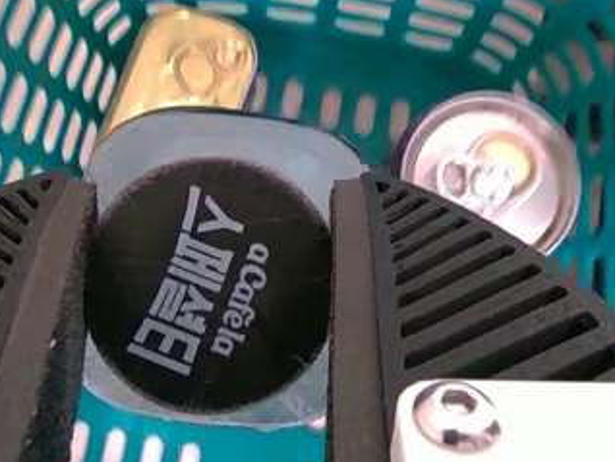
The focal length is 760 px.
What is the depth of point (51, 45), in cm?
30.4
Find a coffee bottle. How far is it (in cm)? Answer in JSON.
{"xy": [209, 287], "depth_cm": 11.2}
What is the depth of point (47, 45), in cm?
30.1
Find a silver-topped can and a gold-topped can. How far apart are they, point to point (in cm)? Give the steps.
Silver-topped can: at (494, 169), depth ≈ 22.7 cm
Gold-topped can: at (186, 64), depth ≈ 34.4 cm
Offset in the image plane ≈ 11.2 cm
Depth offset = 34.4 − 22.7 = 11.7 cm
Total distance = √(offset in the image plane² + depth offset²) = √(11.2² + 11.7²) = 16.2 cm
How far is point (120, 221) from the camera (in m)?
0.113
